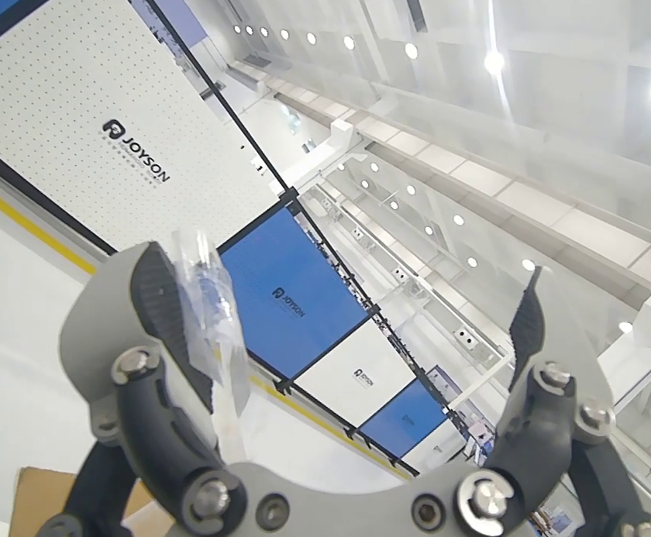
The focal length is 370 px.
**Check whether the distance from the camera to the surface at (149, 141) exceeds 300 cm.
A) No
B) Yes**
A)

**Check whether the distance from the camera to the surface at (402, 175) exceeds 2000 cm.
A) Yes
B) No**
B)

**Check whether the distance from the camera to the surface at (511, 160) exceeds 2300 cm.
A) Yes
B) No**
B)

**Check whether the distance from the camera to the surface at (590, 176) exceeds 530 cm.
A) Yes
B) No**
A)

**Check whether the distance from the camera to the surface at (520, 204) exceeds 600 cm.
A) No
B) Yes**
B)

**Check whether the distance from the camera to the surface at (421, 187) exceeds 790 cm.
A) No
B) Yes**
B)

